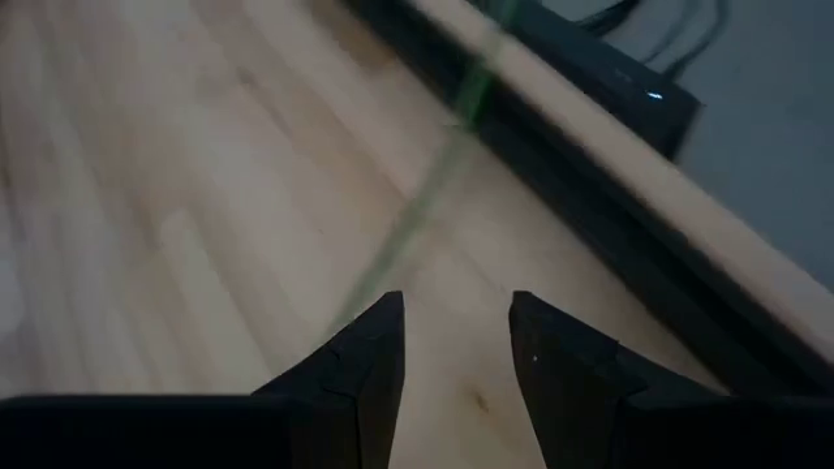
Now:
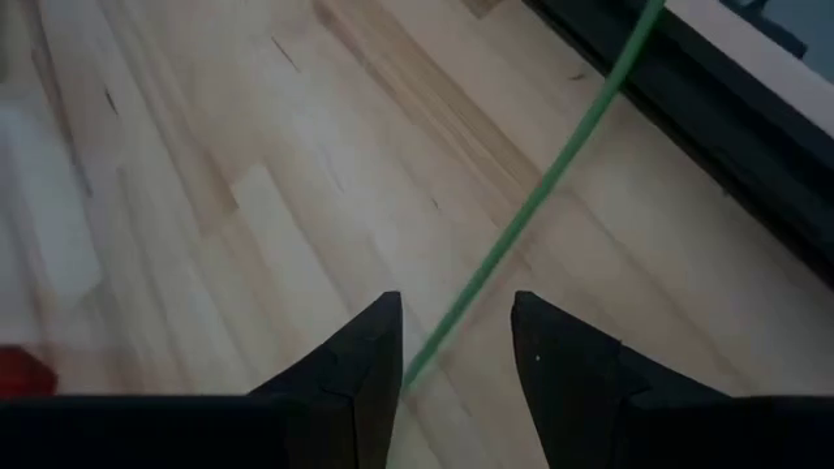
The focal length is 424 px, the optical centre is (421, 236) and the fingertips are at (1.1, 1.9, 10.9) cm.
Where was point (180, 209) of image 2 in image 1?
[108, 250]
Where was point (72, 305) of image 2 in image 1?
out of view
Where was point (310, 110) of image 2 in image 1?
[227, 159]
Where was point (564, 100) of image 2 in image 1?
[435, 142]
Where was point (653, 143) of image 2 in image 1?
[500, 179]
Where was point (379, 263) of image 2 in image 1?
[279, 292]
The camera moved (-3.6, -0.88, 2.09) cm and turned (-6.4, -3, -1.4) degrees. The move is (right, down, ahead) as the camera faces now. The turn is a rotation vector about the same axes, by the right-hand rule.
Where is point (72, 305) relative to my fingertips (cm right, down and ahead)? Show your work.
In image 1: out of view, so can't triangulate
Depth by eye ≈ 24.4 cm
Right of the camera ≈ -20.4 cm
Down from the camera ≈ 4.0 cm
Offset = (right, down, depth) - fingertips = (-20.4, 4.0, 24.4) - (1.1, 1.9, 10.9) = (-21.5, 2.1, 13.5) cm
Between the fingers? no
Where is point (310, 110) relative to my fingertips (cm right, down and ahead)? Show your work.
In image 1: (227, 159)
Lens distortion: small
With the camera's turn undone = (227, 159) rotated by (6.4, 3, 1.4) degrees = (251, 107)
Disparity in x = 251 - 310 = -59 px
Pixels from centre = 251 - 421 = -170 px
Depth = (focal length · move right - pixels from centre · move ahead) / disparity = (424 · (-3.6) - (-170) · 2.09) / (-59) = (-1526.4 - (-355.3)) / (-59) = -1171.1 / (-59) = 19.8 cm
Right of the camera = (x - centre x) · depth / focal length = (310 - 421) · 19.8 / 424 = -5.2 cm
Down from the camera = (y - centre y) · depth / focal length = (110 - 236) · 19.8 / 424 = -5.9 cm
Offset = (right, down, depth) - fingertips = (-5.2, -5.9, 19.8) - (1.1, 1.9, 10.9) = (-6.3, -7.8, 8.9) cm
Between the fingers? no
